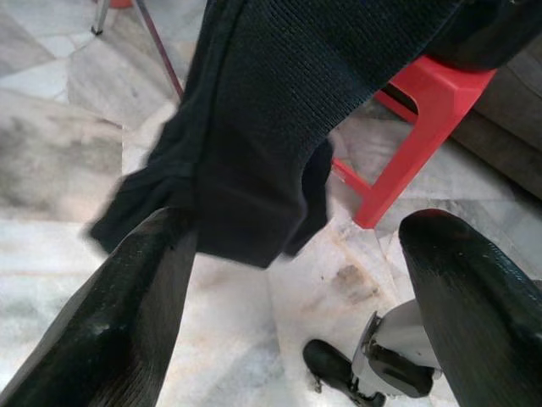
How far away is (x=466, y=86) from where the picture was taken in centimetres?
61.2

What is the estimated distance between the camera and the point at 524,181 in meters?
0.965

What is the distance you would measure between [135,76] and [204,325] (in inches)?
27.58

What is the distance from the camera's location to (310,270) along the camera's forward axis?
32.27 inches

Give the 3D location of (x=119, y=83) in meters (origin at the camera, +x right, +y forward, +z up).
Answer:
(-0.426, 0.932, 0.327)

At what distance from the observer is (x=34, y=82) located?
879 millimetres

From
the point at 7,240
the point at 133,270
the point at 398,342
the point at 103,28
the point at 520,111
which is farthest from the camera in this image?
the point at 103,28

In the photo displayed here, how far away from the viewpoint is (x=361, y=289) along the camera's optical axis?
2.711 ft

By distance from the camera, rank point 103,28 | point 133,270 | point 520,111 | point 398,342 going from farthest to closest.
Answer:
1. point 103,28
2. point 520,111
3. point 398,342
4. point 133,270

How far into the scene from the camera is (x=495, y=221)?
1.062 m

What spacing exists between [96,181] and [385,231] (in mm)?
740

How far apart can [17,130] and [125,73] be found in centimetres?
30.7

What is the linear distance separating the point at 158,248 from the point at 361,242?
85.6cm

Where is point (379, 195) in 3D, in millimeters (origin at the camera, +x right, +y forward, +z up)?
(248, 807, 17)

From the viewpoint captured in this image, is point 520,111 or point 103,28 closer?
point 520,111

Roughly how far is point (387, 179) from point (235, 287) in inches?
16.47

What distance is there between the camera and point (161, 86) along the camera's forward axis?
3.143 feet

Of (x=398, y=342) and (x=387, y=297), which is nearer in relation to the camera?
(x=398, y=342)

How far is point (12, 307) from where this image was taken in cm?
65.5

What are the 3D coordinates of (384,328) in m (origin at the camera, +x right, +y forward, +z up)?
(0.133, 0.414, -0.154)

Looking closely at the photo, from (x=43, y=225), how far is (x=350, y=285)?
706 mm

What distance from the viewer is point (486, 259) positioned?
0.069m

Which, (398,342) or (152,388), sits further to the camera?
(398,342)
